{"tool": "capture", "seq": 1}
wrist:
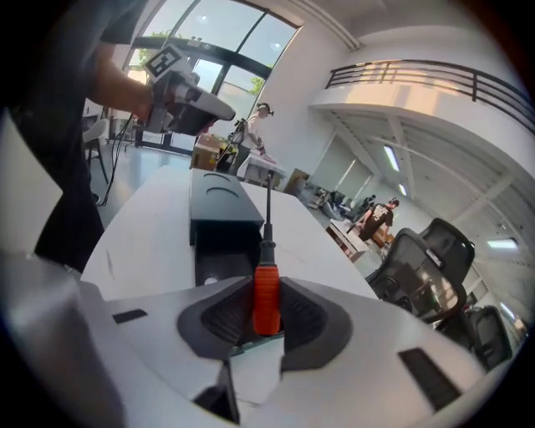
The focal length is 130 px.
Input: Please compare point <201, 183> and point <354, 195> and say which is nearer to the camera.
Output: For point <201, 183> versus point <354, 195>, closer to the camera is point <201, 183>.
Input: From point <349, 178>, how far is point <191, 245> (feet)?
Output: Going straight from point <349, 178> to point <191, 245> covers 19.4 feet.
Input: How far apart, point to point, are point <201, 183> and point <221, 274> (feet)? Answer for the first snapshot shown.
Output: The straight-line distance between point <201, 183> and point <221, 274> is 0.8 feet.
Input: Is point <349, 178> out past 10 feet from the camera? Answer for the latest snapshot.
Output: yes
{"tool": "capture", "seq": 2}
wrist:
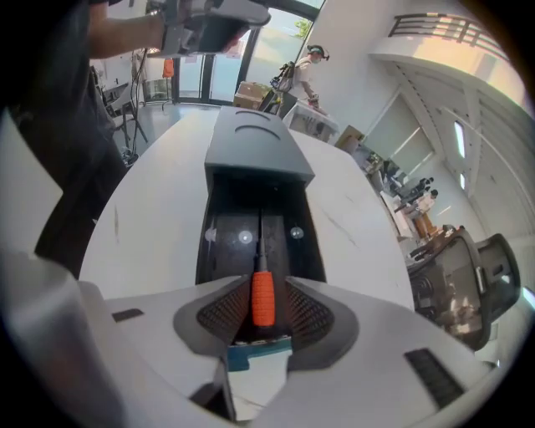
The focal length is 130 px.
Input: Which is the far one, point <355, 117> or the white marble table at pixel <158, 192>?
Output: Seen from the camera, of point <355, 117> and the white marble table at pixel <158, 192> the further one is point <355, 117>.
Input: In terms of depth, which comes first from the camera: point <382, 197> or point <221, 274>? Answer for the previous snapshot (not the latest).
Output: Between point <382, 197> and point <221, 274>, the one closer to the camera is point <221, 274>.
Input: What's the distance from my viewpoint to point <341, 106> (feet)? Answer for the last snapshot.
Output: Point <341, 106> sits 7.0 feet from the camera.
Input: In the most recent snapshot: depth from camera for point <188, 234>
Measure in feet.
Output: Point <188, 234> sits 0.5 feet from the camera.
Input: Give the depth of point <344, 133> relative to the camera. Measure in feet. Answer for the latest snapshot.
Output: The range from the camera to point <344, 133> is 8.8 feet.
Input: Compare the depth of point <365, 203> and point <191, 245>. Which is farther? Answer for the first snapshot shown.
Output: Ranking point <365, 203> and point <191, 245> by depth, the farther comes out as point <365, 203>.
